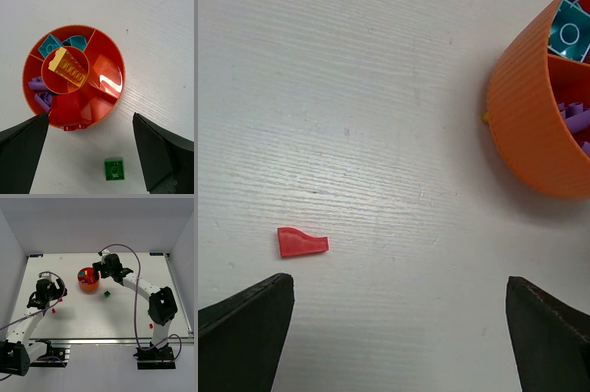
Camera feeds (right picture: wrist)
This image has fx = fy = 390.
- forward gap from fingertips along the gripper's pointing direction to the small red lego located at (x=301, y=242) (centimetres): 8.2
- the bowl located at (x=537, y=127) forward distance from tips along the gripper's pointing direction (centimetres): 13.3
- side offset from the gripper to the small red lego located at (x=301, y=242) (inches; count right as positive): -2.8
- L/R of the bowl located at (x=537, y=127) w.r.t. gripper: right
